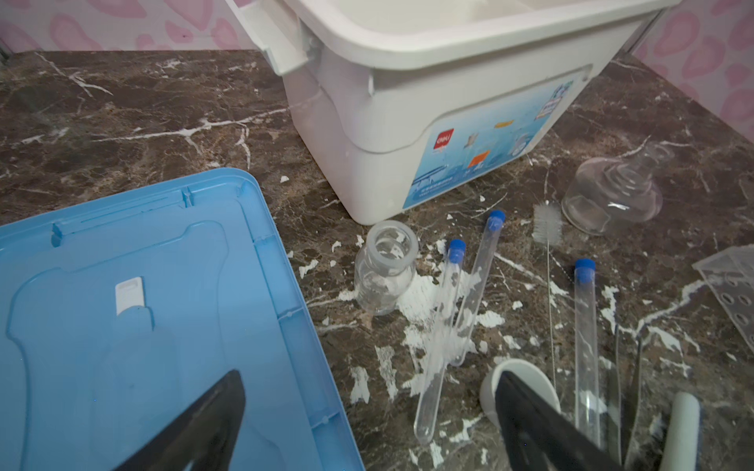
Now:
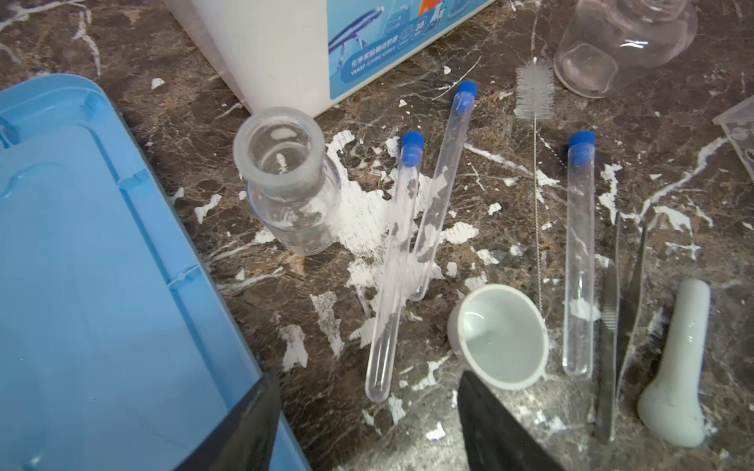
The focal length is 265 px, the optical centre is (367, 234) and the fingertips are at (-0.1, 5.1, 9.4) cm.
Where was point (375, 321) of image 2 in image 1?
[423, 376]
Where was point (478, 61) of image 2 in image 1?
[505, 195]
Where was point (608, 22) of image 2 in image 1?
[597, 190]
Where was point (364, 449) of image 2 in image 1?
out of view
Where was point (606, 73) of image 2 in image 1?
[602, 219]
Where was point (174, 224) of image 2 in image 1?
[293, 276]
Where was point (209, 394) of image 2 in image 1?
[299, 413]
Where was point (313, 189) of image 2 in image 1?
[406, 271]
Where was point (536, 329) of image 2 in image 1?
[554, 407]
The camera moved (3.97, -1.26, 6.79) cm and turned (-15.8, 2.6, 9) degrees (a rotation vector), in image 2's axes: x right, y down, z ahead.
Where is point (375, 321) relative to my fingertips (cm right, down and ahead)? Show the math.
Match in image 1: (423, 376)
Lens distortion: small
Without the rotation = (423, 376) rotated by (15.8, -2.6, -9) degrees = (420, 283)
Shift in x = 420 − 375 = 45 px
Pixels from centre = 420 − 367 = 53 px
Depth = (focal length × move right − pixels from centre × move ahead) ÷ shift = (265 × 3.97 − 53 × 6.79) ÷ 45 = (1052.05 − 359.87) ÷ 45 = 692.18 ÷ 45 = 15.4 cm
Right of the camera ≈ 0.5 cm
Down from the camera ≈ 4.7 cm
Offset = (right, down, depth) − fingertips = (0.5, 4.7, 15.4) − (-0.1, 5.1, 9.4) = (0.6, -0.4, 6.0) cm
Would the fingertips close on that exact spot? no
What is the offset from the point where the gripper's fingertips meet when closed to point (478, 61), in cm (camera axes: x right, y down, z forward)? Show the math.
Match in image 1: (505, 195)
Lens distortion: small, but non-square pixels can throw off triangulation
Depth ≈ 22.8 cm
Right of the camera ≈ 9.6 cm
Down from the camera ≈ -14.0 cm
Offset = (right, down, depth) − fingertips = (9.6, -14.0, 22.8) − (-0.1, 5.1, 9.4) = (9.7, -19.1, 13.4) cm
Would the fingertips close on that exact spot? no
